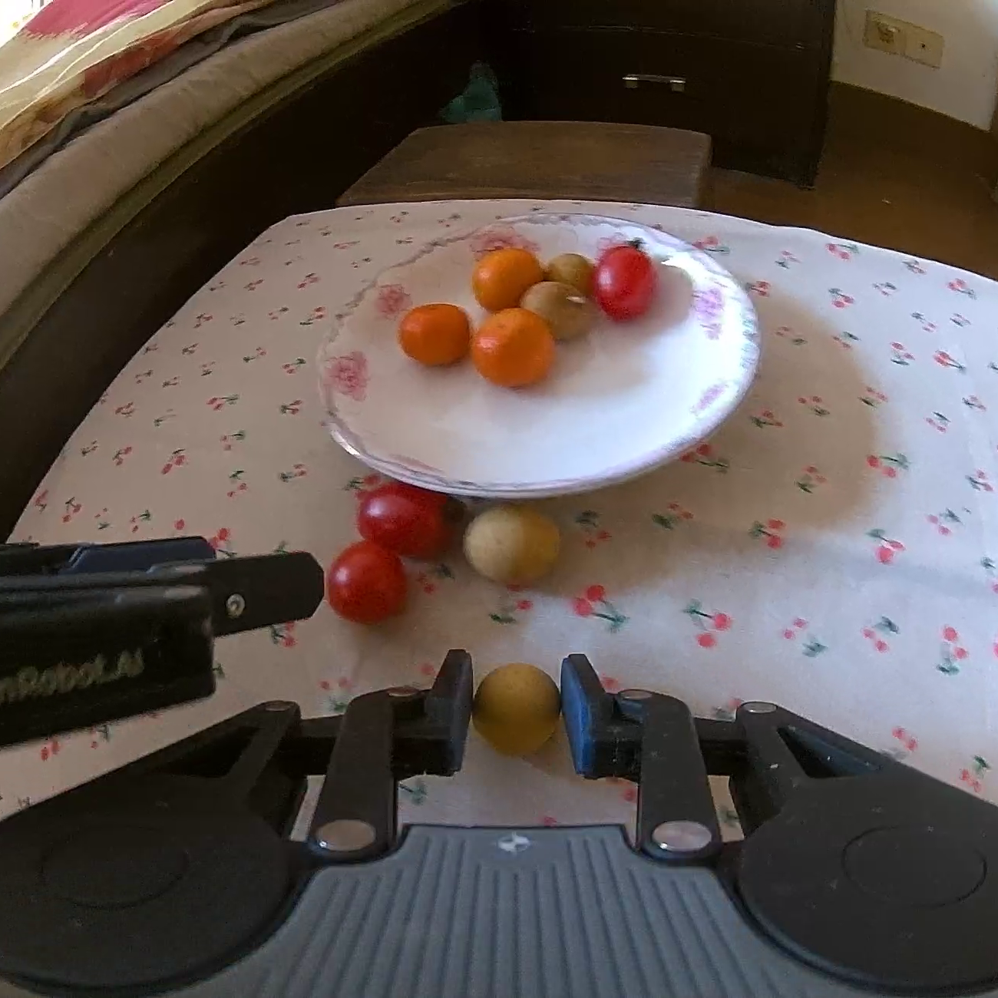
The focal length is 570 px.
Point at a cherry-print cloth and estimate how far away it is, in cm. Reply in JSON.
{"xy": [892, 538], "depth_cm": 18.3}
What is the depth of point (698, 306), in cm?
23.7
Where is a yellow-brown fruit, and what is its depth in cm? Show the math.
Pixel: (512, 543)
Opposite edges: (463, 546), (560, 546)
Size in the image = 560 - 463 = 97 px
Actual size: about 3.3 cm
Depth = focal length * actual size / size in the image = 570 * 3.3 / 97 = 19.4 cm
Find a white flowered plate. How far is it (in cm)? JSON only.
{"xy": [585, 415], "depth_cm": 22.9}
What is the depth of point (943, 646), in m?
0.159
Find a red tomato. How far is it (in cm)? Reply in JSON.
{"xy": [625, 281], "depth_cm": 23.9}
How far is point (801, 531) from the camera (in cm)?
19.3
